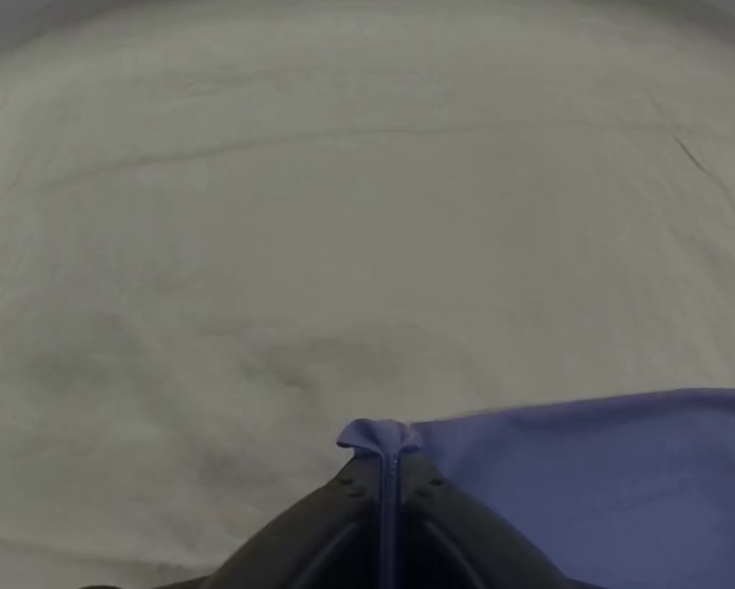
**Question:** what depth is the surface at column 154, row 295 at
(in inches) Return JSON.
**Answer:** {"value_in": 6.4}

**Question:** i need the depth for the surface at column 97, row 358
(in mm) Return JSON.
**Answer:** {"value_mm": 147}

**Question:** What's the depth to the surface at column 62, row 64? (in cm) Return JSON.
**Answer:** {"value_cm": 30.0}

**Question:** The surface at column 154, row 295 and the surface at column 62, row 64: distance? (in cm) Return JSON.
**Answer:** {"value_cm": 35.3}

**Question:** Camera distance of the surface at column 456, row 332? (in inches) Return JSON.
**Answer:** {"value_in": 6.0}

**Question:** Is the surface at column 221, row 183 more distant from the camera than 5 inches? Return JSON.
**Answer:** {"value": true}

